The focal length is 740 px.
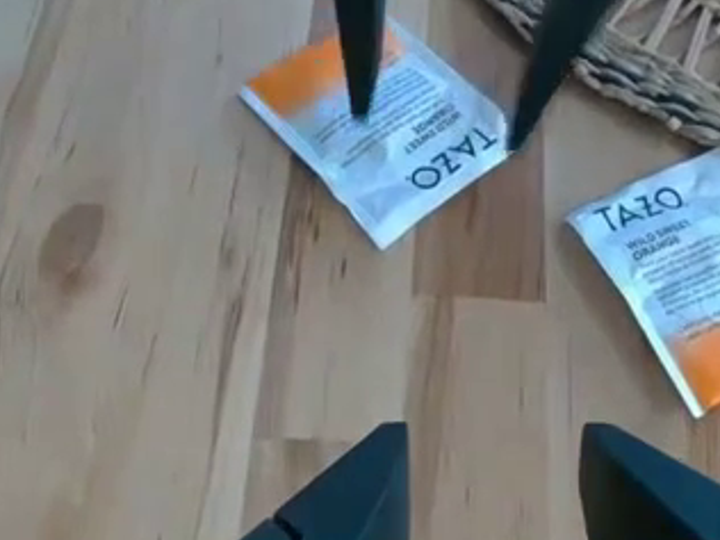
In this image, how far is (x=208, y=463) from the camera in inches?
8.42

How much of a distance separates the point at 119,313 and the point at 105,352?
0.042 ft

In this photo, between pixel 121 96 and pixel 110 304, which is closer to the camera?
pixel 110 304

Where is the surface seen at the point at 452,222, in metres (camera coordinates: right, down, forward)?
(0.032, -0.016, 0.248)

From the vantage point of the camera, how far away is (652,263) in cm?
23.4

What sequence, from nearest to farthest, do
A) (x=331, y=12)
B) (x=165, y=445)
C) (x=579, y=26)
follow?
(x=579, y=26) → (x=165, y=445) → (x=331, y=12)

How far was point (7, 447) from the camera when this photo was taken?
0.217 meters

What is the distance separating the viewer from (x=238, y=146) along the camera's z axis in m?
0.262

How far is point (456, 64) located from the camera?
0.277 m

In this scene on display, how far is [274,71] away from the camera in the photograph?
27.4 cm

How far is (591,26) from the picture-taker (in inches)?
7.30

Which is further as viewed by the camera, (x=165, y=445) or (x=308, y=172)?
(x=308, y=172)

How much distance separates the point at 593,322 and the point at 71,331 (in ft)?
0.531

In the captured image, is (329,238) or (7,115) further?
(7,115)

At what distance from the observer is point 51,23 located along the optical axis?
0.287m

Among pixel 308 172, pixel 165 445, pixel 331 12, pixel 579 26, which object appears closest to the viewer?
pixel 579 26

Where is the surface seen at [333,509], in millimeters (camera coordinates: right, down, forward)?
(-3, 24, 75)

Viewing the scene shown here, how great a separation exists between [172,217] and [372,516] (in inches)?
7.57

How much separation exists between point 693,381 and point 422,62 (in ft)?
0.480

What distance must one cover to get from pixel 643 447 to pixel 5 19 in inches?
11.00

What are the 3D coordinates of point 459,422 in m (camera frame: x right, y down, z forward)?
(0.030, 0.046, 0.217)

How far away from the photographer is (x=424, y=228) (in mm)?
247

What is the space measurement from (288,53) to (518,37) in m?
0.087
